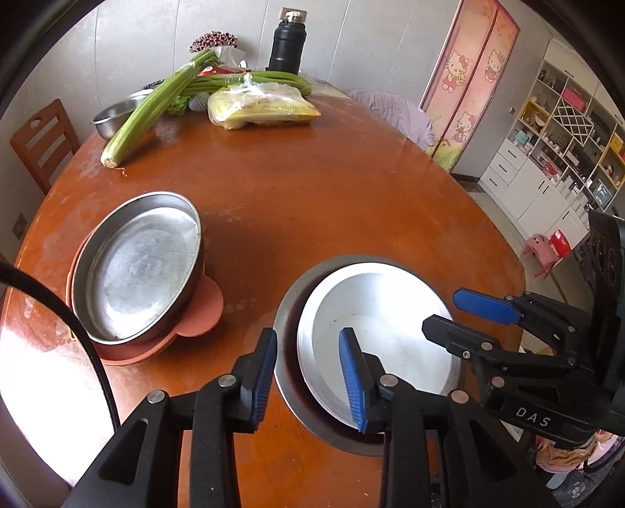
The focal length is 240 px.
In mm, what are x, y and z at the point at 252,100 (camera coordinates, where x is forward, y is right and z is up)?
(336, -101, 306)

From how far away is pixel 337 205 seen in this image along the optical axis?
0.938 feet

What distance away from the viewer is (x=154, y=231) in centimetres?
17.9

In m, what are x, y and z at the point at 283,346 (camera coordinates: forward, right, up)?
(0.133, -0.015, -0.042)

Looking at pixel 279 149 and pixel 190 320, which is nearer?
pixel 190 320

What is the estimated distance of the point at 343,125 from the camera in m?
0.474

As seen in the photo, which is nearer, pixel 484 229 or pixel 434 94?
pixel 484 229

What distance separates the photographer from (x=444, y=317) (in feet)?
0.481

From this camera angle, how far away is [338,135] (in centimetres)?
42.9

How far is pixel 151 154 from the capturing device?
298mm

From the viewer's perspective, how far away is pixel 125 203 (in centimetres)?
16.9

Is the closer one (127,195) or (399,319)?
(399,319)

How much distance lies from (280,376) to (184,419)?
0.066 metres

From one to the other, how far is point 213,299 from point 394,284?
0.410 feet

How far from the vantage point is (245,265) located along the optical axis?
213mm

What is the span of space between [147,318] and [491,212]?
9.751 feet

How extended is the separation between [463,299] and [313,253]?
145 mm

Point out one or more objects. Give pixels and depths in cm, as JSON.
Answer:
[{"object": "steel pan", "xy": [137, 266], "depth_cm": 16.4}, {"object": "white bowl", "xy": [375, 332], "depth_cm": 16.6}]
